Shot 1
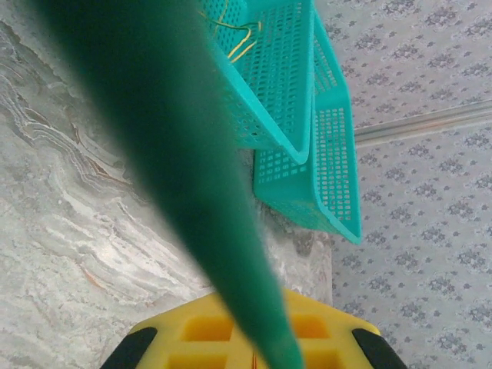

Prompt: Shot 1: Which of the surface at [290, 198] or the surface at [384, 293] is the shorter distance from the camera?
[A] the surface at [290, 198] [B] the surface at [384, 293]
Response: [A] the surface at [290, 198]

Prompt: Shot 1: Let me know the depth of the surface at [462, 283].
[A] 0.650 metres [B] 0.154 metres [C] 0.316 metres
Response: [A] 0.650 metres

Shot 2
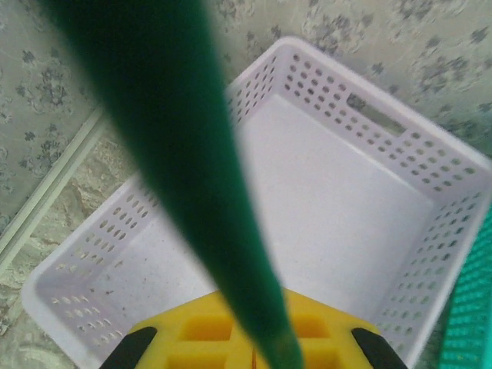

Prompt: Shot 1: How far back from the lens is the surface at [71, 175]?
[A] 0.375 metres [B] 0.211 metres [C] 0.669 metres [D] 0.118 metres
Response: [B] 0.211 metres

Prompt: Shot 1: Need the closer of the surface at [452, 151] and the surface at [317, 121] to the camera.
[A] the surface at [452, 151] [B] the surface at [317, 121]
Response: [B] the surface at [317, 121]

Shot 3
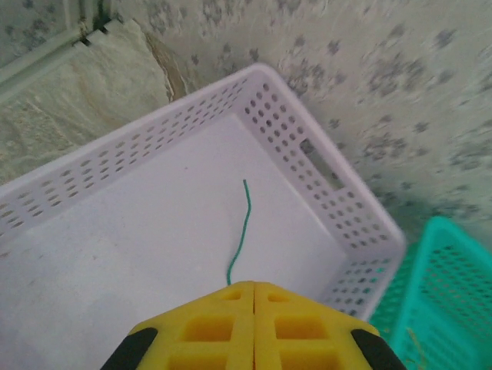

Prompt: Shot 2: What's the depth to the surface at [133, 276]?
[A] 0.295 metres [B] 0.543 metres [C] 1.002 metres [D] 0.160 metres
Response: [A] 0.295 metres

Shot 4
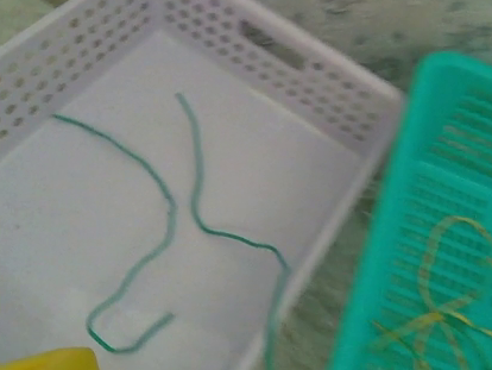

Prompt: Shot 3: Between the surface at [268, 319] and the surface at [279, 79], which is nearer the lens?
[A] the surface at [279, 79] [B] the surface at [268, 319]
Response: [B] the surface at [268, 319]

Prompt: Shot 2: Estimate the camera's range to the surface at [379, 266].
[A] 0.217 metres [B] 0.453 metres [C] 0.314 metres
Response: [C] 0.314 metres

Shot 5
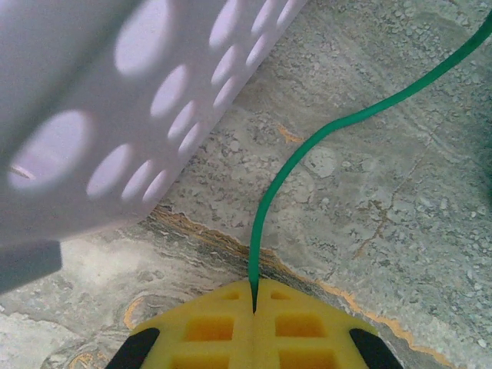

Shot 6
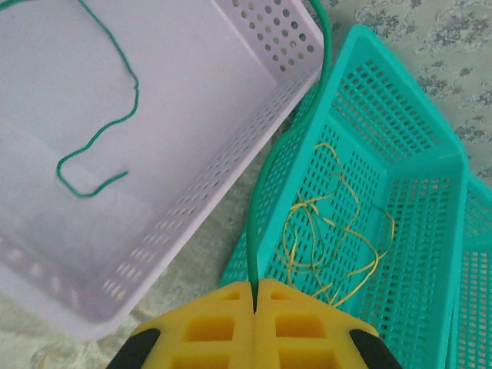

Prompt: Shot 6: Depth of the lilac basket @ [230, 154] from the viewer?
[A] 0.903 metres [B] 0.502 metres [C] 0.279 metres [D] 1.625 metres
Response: [C] 0.279 metres

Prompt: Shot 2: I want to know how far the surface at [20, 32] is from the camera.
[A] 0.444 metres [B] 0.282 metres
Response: [B] 0.282 metres

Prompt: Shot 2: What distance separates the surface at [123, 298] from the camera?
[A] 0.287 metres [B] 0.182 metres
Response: [A] 0.287 metres

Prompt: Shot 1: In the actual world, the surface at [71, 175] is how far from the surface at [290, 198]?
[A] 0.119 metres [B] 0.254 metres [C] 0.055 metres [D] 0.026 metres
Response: [B] 0.254 metres

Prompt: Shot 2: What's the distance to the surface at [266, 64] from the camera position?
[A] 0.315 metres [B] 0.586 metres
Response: [A] 0.315 metres

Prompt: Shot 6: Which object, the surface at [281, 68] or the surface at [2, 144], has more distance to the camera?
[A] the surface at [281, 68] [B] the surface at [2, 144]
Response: [A] the surface at [281, 68]

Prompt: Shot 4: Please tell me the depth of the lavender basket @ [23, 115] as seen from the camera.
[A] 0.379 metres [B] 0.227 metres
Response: [A] 0.379 metres

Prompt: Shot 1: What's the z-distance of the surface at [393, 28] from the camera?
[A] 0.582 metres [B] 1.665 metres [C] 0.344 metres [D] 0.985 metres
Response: [A] 0.582 metres

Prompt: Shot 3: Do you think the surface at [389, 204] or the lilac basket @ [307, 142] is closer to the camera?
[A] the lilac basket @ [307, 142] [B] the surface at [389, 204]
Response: [A] the lilac basket @ [307, 142]

